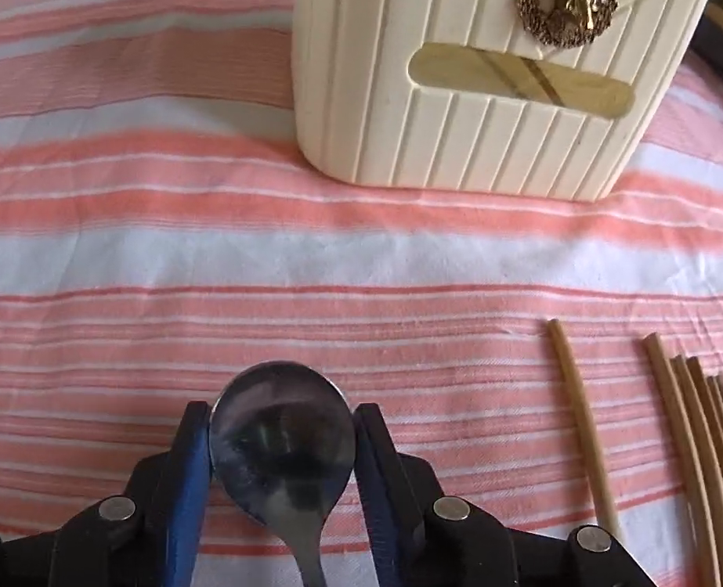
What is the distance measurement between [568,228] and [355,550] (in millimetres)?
156

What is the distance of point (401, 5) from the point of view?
13.0 cm

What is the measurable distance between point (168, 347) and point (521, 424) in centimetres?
11.1

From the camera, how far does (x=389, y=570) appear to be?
7.5 centimetres

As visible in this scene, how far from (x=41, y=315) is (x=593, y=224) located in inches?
8.93

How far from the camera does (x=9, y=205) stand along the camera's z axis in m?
0.15

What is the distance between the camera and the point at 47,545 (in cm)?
6.3

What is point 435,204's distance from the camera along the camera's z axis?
0.630 ft

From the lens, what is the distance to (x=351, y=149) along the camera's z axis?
0.18m

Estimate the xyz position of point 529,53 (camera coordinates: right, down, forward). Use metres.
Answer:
(0.061, -0.082, 0.146)

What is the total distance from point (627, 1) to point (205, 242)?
175 millimetres

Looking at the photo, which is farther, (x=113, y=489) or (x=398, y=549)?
(x=113, y=489)

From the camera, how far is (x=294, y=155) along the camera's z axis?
0.20 m

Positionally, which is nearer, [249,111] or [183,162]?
[183,162]

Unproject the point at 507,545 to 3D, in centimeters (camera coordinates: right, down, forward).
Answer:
(2.6, 4.2, 7.1)

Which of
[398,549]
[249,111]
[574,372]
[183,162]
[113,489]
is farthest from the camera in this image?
[249,111]

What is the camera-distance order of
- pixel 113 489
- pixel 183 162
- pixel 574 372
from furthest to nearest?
pixel 183 162
pixel 574 372
pixel 113 489

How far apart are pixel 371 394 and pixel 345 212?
7.3 centimetres

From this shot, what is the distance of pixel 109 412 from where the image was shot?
4.78 inches

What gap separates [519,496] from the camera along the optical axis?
0.423ft

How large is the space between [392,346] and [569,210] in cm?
11.5

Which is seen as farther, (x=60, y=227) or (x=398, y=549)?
(x=60, y=227)

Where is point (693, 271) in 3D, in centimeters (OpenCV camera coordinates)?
(17.0, -1.1, 20.3)
